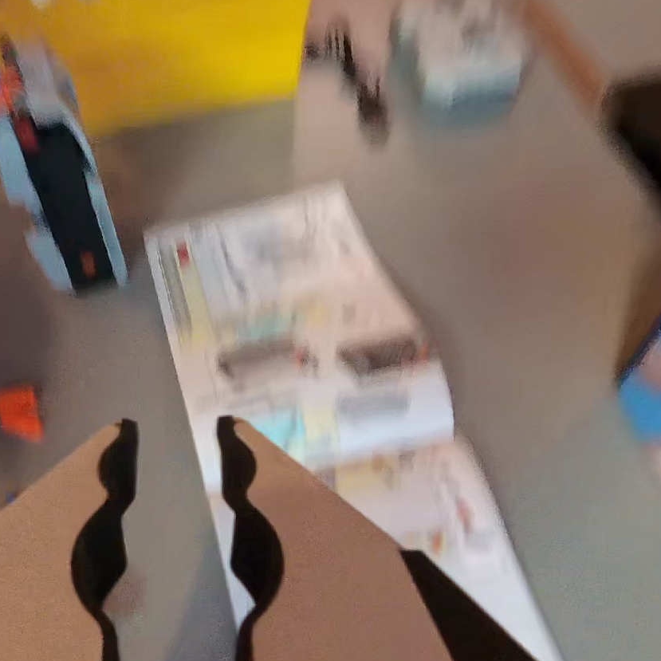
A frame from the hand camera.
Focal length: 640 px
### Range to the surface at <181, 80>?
The depth of the surface at <181, 80> is 46.2 cm.

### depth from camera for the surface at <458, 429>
The z-distance from the camera to the surface at <458, 429> is 33.4 cm.

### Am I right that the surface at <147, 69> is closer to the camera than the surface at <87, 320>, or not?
Nope

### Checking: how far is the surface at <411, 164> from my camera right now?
In this image, the depth of the surface at <411, 164> is roughly 45.7 cm.

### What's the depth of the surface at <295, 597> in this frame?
In camera coordinates, the surface at <295, 597> has a depth of 8.2 cm.

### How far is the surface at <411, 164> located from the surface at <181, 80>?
As the crow flies, the surface at <411, 164> to the surface at <181, 80> is 16.0 cm.

